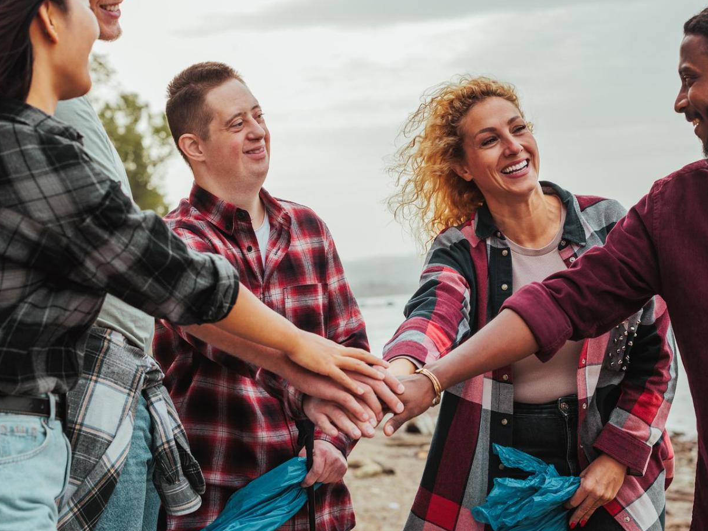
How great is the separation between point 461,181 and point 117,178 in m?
1.37

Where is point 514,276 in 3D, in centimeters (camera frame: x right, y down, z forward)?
(49, 3, 310)

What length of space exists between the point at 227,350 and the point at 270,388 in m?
0.35

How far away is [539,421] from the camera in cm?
297

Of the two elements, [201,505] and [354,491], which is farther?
[354,491]

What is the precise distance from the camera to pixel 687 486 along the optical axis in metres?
9.84

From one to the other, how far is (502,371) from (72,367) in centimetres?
141

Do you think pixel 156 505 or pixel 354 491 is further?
pixel 354 491

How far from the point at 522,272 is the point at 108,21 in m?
1.40

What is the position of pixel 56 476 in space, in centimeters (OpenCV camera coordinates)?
(-55, 39, 191)

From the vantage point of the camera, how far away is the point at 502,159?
10.5 ft

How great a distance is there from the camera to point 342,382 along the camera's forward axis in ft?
8.57

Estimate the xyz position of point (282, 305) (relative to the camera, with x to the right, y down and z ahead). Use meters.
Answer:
(-0.21, 0.12, 3.02)

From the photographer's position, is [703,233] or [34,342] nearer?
[34,342]

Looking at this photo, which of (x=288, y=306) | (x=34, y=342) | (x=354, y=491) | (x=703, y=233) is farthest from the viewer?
(x=354, y=491)

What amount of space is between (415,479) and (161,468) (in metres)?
7.86

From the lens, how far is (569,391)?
2.96 meters

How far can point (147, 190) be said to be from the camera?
31212 mm

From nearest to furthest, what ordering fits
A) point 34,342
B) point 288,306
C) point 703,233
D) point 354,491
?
point 34,342
point 703,233
point 288,306
point 354,491

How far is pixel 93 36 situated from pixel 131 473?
1.00 metres

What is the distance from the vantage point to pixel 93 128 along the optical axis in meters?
2.43

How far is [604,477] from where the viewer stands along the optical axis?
9.17 ft

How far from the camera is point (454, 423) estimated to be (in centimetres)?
305
